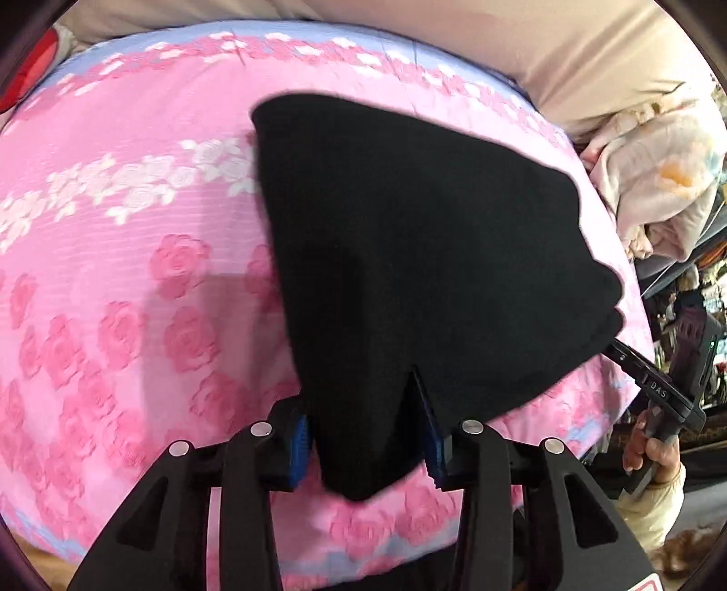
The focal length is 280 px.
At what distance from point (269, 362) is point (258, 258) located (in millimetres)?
55

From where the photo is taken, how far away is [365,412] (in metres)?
0.10

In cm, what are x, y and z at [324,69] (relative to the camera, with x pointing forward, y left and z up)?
(23.5, 4.6, 26.8)

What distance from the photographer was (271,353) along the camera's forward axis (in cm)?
12.6

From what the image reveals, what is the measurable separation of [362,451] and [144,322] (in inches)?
4.67

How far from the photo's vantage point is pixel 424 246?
0.16 metres

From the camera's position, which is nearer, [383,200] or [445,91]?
[383,200]

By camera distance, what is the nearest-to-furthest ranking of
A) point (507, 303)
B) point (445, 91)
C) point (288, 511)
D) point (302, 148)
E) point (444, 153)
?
point (288, 511), point (302, 148), point (507, 303), point (444, 153), point (445, 91)

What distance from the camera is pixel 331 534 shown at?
0.10 metres

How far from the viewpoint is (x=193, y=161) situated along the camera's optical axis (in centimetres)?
14.5

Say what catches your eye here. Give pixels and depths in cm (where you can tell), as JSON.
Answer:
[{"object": "black pants", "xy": [423, 255], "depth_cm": 15.8}, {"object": "pink rose-print bedspread", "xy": [114, 282]}]

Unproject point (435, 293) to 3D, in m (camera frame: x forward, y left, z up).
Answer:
(0.154, -0.040, 0.007)

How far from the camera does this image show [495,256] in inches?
7.16

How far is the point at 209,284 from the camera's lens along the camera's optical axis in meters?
0.13

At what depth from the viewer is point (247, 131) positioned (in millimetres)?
167

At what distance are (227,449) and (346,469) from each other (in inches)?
2.07

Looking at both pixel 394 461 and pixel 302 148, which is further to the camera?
pixel 302 148

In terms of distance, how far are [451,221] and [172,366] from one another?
18.1cm
